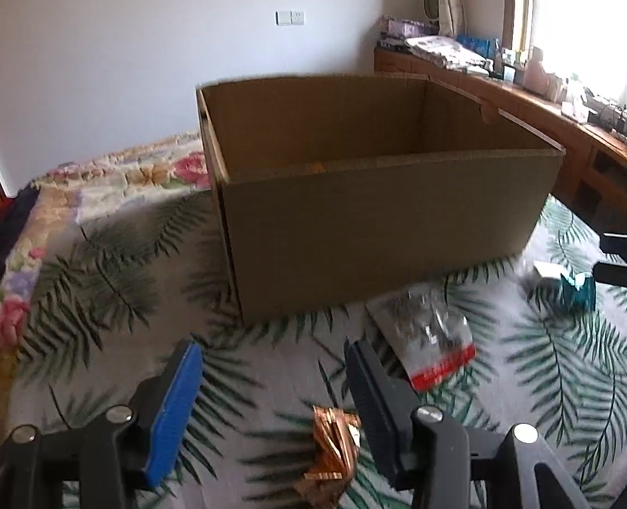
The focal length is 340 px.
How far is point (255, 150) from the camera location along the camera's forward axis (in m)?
0.388

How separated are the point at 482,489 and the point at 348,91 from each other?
41.0 centimetres

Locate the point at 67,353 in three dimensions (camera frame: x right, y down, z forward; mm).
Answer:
(-188, 77, 204)

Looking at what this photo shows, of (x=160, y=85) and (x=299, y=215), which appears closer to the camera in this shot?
(x=299, y=215)

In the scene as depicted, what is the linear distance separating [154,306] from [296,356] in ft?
0.396

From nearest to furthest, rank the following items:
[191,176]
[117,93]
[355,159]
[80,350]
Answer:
[80,350]
[355,159]
[191,176]
[117,93]

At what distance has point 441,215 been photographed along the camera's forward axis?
8.90 inches

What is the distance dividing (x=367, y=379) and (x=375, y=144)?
0.395 m

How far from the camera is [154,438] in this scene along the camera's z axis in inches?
2.52

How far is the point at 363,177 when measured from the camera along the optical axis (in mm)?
181

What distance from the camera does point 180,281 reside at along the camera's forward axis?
0.887 feet

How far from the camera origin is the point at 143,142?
175.6 cm

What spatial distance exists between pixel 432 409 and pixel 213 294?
0.706 ft

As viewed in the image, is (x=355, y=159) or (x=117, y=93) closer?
(x=355, y=159)

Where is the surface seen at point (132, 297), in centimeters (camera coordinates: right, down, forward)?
(-15.0, 3.6, 25.3)

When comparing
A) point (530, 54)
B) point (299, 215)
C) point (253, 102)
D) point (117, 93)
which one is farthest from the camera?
point (117, 93)

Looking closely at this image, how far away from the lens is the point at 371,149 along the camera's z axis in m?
0.440

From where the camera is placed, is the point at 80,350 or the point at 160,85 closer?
the point at 80,350

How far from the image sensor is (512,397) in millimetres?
198

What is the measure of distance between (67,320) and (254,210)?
0.651 ft

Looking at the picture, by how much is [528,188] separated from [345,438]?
0.793 ft

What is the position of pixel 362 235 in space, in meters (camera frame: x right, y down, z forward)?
(0.031, -0.012, 0.212)

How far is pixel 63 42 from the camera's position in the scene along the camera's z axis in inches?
45.89
